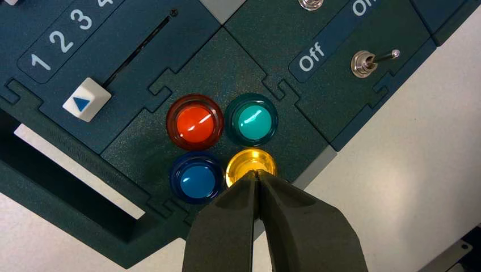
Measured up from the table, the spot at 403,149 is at 0.0 cm.
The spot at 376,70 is 8.5 cm above the table.
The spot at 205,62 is 8.5 cm above the table.
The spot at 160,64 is 8.5 cm above the table.
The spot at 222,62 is 8.5 cm above the table.
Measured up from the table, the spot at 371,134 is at 0.0 cm.
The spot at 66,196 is 8.1 cm above the table.
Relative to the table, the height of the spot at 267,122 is 9.4 cm.
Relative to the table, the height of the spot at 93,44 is 8.6 cm.
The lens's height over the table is 22.8 cm.
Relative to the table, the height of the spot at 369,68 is 8.8 cm.
